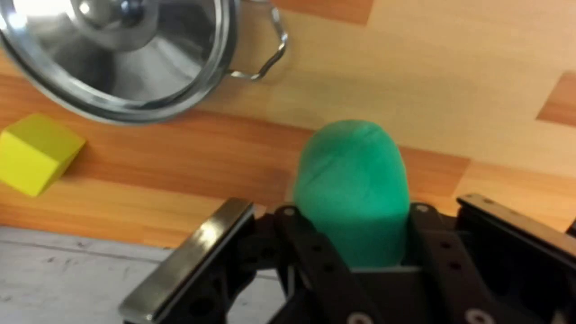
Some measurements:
What is the distance between the green ball at (353, 179) and pixel (214, 299), measured point to point, in inches?
Answer: Close to 2.4 inches.
Which is farther from the spot the photo was taken from, pixel (60, 159) or the green ball at (353, 179)?
Answer: Pixel (60, 159) is more distant.
What's the depth of the small lidded steel pot at (117, 59) in this frame, in inches?
Answer: Looks like 6.1 inches.
From where the camera is, is the yellow block at (40, 155) the more distant one compared to pixel (214, 299)?
Answer: Yes
